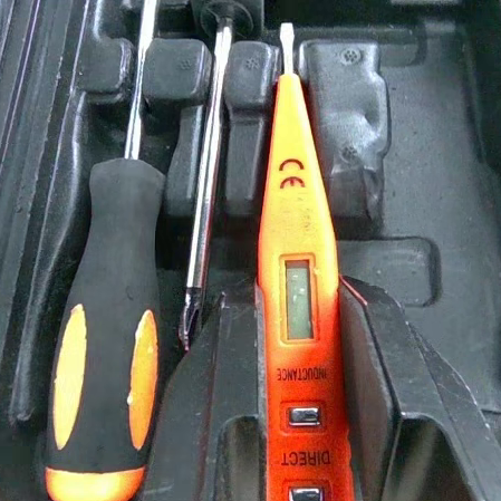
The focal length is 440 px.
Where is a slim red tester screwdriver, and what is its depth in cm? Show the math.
Position in the image: (296, 280)
Edge pixels: (258, 275), (337, 273)
Apparent size = sqrt((337 - 258)^2 + (275 - 273)^2) = 79 px
Physical size ≈ 1.6 cm
Depth = focal length * physical size / apparent size = 440 * 1.6 / 79 = 8.9 cm
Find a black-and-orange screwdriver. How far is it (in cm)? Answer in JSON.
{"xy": [107, 381], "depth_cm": 9.1}
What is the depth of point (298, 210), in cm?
9.3
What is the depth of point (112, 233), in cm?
10.1
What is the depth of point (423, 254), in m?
0.117
